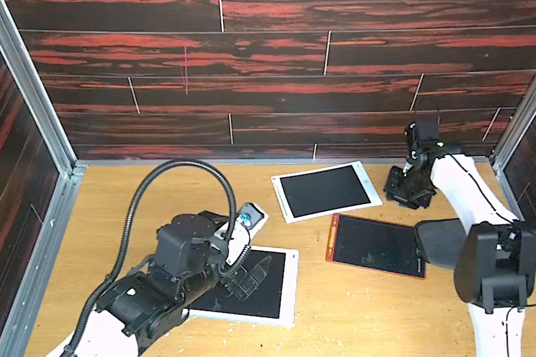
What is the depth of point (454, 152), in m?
0.786
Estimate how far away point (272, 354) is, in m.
0.899
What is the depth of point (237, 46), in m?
0.977
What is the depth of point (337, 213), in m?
1.115
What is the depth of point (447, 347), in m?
0.907
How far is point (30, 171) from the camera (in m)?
1.081
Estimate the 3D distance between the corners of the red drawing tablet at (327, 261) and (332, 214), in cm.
13.3
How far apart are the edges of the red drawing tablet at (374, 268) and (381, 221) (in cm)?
13.5
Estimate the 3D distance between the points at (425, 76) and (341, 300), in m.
0.549
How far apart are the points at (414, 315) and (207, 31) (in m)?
0.739
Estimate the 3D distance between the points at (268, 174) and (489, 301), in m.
0.667
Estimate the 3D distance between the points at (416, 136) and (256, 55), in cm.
38.3
